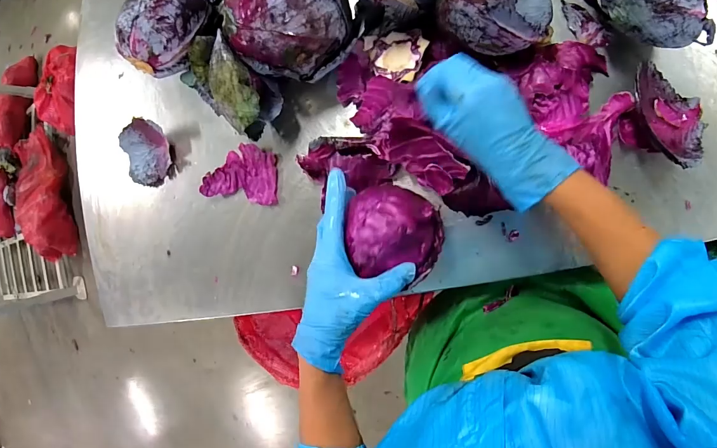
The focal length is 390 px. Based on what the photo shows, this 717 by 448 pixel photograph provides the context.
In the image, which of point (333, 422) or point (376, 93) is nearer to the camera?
point (333, 422)

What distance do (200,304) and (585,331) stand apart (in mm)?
533

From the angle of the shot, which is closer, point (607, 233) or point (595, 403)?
point (595, 403)

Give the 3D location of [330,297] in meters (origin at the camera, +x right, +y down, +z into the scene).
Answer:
(-0.026, 0.068, 0.358)

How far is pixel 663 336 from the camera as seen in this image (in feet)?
0.733

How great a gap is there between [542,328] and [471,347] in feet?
0.275

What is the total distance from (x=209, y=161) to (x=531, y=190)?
44.1 cm

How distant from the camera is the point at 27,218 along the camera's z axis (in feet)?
4.980

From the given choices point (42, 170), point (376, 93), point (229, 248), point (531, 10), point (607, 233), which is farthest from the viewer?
point (42, 170)

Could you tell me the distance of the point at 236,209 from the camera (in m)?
0.531

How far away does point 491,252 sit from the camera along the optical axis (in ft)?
1.470

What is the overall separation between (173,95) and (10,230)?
2.249 meters

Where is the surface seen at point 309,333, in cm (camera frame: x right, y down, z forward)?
(-4.6, 10.2, 35.4)

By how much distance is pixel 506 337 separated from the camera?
15.35 inches

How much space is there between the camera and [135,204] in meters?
0.583

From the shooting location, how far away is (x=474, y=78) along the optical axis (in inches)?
11.15

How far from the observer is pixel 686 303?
0.202 m

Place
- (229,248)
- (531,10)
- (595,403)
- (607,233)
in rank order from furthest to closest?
(229,248), (531,10), (607,233), (595,403)

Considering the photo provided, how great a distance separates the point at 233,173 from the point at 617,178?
0.495 m

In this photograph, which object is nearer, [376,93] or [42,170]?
[376,93]

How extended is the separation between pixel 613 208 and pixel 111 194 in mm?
735

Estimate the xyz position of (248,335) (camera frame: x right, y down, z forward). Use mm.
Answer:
(-218, 216, 724)

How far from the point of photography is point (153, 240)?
58.0 cm
